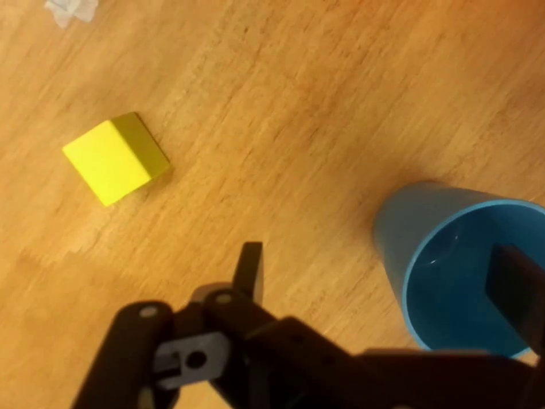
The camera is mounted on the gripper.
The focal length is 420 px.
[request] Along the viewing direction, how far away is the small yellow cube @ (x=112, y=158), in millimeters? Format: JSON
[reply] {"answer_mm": 203}
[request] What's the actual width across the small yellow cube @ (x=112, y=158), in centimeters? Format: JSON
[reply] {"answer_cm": 4.1}
